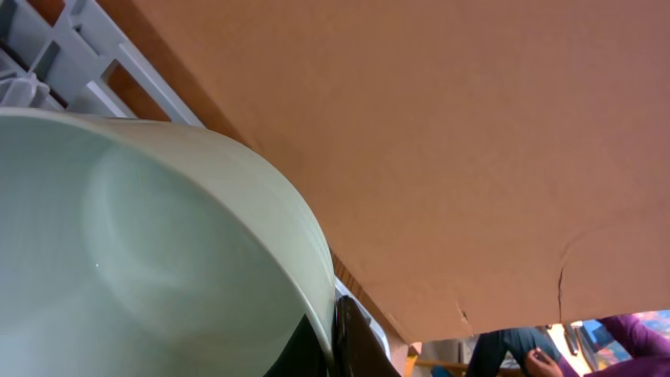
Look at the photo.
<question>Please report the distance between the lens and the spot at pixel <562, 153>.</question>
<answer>31.4 centimeters</answer>
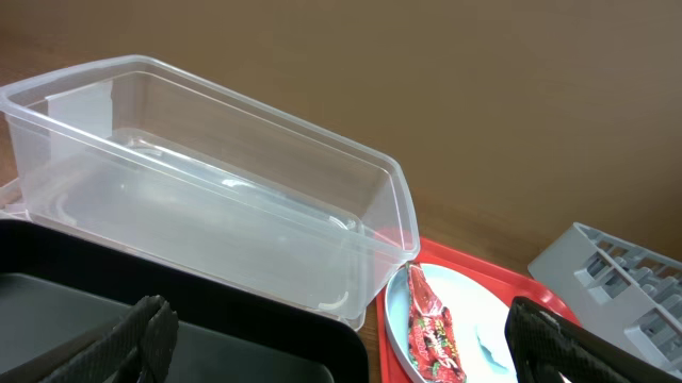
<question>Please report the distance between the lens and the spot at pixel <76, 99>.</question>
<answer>28.9 centimeters</answer>
